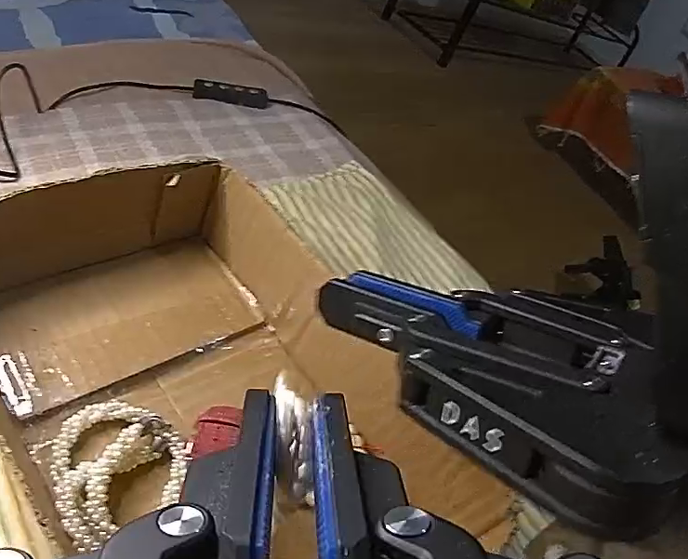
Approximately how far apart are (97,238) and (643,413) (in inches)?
11.06

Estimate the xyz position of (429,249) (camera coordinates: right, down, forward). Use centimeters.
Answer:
(6.6, -2.3, 44.0)

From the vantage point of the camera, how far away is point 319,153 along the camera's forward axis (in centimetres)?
48.8

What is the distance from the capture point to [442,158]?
4.358 ft

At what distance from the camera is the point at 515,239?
1206 mm

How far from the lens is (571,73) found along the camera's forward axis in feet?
7.87

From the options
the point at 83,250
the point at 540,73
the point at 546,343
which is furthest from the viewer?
the point at 540,73

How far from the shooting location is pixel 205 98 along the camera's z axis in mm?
487

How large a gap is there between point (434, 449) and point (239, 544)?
0.692 feet

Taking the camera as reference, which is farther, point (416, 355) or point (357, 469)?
point (416, 355)

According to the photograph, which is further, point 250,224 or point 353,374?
point 250,224

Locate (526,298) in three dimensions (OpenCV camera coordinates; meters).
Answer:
(0.072, 0.007, 0.217)

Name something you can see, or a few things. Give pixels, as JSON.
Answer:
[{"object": "pearl strand", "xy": [289, 435]}]

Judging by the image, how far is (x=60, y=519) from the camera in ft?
0.64

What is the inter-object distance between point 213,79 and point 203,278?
0.27 m

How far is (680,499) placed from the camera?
0.376 feet

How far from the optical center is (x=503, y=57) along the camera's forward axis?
6.923 feet
